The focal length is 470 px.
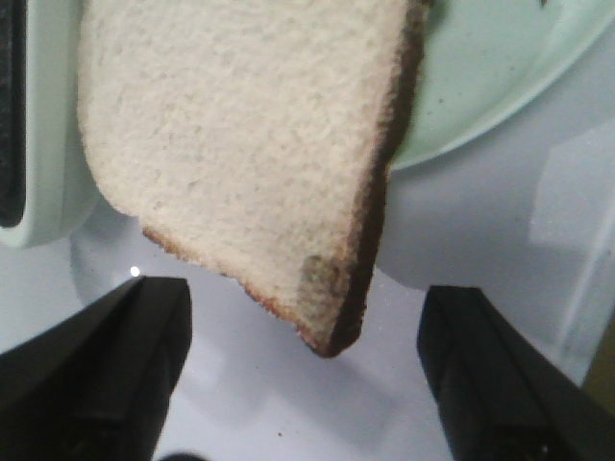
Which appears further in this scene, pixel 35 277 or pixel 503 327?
pixel 35 277

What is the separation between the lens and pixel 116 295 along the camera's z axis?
9.9cm

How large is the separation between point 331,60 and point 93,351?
0.08 meters

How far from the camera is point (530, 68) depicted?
0.12 m

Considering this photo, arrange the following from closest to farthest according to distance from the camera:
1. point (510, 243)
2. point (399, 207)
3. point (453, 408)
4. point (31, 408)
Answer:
point (31, 408), point (453, 408), point (510, 243), point (399, 207)

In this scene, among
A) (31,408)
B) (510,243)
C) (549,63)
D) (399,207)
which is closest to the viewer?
(31,408)

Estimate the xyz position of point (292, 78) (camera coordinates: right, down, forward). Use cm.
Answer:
(-0.4, -3.5, 12.8)

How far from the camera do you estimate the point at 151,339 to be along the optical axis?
8.8 cm

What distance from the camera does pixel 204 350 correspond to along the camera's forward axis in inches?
9.47

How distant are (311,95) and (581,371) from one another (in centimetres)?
11.1

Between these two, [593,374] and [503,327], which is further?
[593,374]

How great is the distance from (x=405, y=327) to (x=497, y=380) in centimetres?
9.0

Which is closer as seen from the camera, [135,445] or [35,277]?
[135,445]

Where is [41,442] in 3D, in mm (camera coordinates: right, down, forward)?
(-38, 33, 67)

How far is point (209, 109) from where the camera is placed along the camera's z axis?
0.487ft

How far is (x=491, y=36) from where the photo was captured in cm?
13.1

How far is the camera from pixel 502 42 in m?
0.13

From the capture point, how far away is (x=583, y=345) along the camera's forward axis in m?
0.14

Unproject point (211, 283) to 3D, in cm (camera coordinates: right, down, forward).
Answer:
(-4.7, 3.6, 22.9)

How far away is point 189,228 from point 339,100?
0.237ft

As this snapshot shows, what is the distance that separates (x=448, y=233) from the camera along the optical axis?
15.3 centimetres

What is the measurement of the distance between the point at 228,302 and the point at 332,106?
132 millimetres

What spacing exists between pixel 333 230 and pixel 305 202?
0.01m
